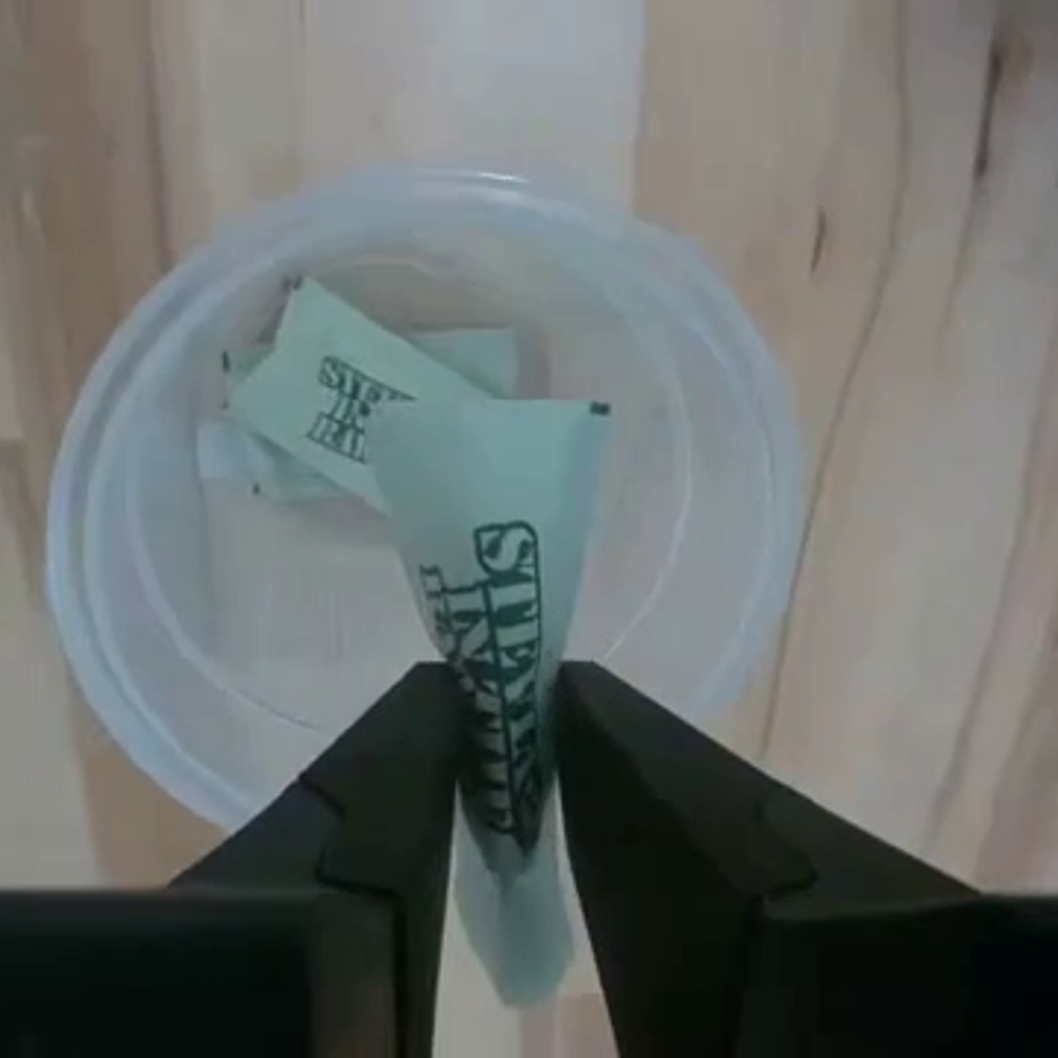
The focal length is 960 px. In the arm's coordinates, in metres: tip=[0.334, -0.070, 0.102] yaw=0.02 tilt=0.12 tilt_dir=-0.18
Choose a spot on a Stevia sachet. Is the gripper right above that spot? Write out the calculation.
Stevia sachet: pixel (506, 630)
Spot straight below the gripper: (508, 699)
Offset right in the image ≈ -0.003 m
Offset up in the image ≈ 0.013 m
Image right, in the arm's axes = (cos(yaw), sin(yaw)) = (cos(0.02), sin(0.02)) = (1.000, 0.020)
Image up, in the arm's axes = (-sin(yaw), cos(yaw)) = (-0.020, 1.000)
Move = offset right × image right + offset up × image up = -0.003 × (1.000, 0.020) + 0.013 × (-0.020, 1.000) = (-0.003, 0.013) m
Goal = tip + move = (0.334, -0.070) + (-0.003, 0.013) = (0.331, -0.057) m
Length of the move = √((-0.003)² + 0.013²) = 0.013 m
Lined up (within 0.02 m)? 0.013 < 0.02, so yes
